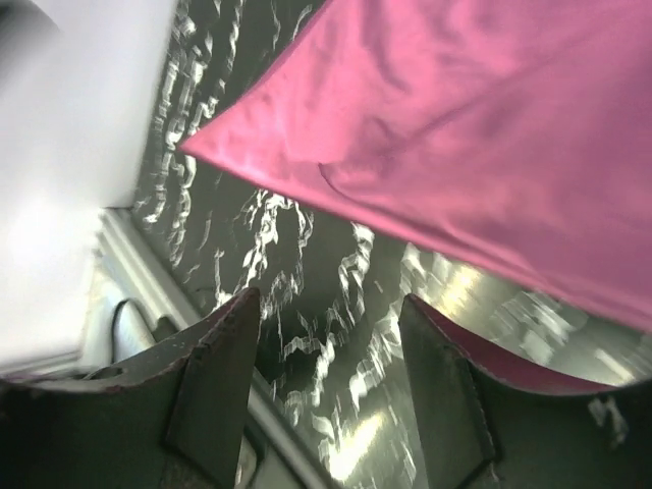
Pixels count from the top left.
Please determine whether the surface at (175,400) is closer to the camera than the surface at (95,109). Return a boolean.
true
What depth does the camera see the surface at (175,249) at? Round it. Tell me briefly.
Depth: 0.43 m.
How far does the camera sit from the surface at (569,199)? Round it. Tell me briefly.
Roughly 0.19 m.
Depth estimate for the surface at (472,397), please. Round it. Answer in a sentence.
I'd estimate 0.07 m.
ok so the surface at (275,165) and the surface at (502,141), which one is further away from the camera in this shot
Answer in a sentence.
The more distant is the surface at (275,165).
